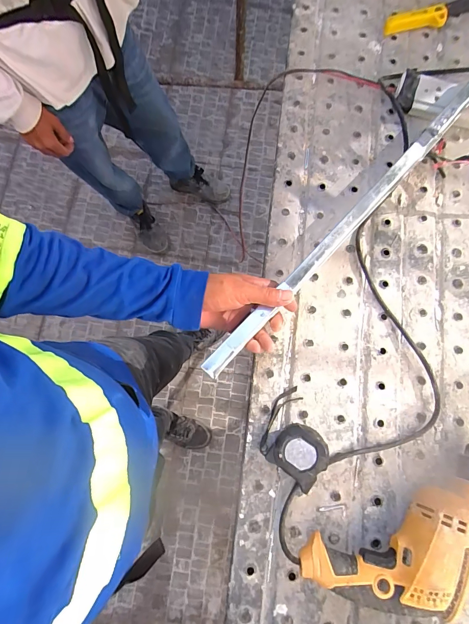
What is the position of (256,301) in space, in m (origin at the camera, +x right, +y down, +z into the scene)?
(0.026, -0.012, 0.391)

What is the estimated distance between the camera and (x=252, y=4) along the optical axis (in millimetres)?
2078

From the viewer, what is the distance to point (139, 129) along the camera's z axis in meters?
1.06

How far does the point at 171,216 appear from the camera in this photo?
1580 mm

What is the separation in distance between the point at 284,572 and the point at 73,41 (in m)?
0.97

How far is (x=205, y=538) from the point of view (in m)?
1.19

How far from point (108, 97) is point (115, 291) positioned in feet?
2.27

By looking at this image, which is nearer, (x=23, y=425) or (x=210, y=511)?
(x=23, y=425)

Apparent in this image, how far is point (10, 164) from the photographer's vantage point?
1657 mm

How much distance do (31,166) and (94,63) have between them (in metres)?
1.12

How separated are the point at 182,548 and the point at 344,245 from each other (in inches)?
47.80

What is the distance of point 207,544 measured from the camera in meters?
1.19

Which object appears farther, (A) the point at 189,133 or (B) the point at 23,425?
(A) the point at 189,133

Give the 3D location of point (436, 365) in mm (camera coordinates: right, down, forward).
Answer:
(289, 77, 475)

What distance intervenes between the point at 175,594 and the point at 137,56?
1.65 m

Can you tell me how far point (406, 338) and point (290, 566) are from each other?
1.123 feet

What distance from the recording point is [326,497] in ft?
1.43

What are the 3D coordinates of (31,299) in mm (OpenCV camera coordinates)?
(-207, -12, 351)

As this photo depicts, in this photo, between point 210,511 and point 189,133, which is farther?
point 189,133

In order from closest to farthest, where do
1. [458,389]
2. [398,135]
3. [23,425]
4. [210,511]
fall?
[23,425], [458,389], [398,135], [210,511]

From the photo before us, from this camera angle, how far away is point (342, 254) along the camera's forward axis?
0.52 m

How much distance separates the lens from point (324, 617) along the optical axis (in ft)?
1.31

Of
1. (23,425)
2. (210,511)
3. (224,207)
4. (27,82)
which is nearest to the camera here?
(23,425)
